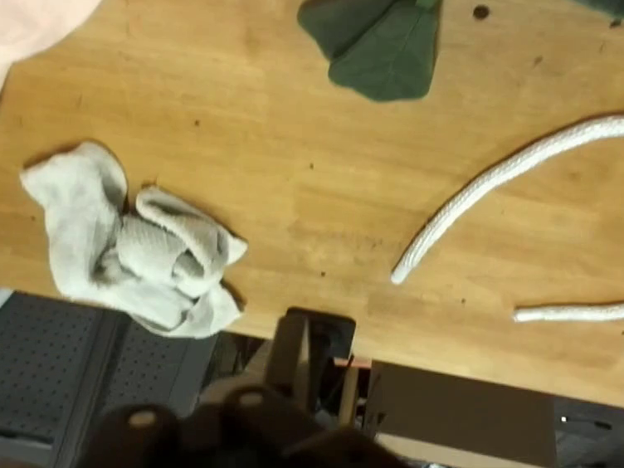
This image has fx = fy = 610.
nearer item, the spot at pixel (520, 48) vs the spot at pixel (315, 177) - the spot at pixel (520, 48)
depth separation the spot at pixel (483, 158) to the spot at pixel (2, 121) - 80 millimetres
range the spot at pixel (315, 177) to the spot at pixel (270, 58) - 110 millimetres
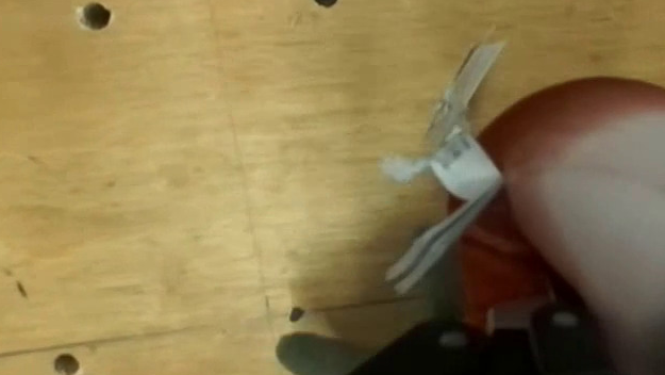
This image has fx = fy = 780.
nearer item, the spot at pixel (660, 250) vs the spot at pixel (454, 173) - the spot at pixel (660, 250)
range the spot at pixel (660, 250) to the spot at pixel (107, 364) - 243 millimetres
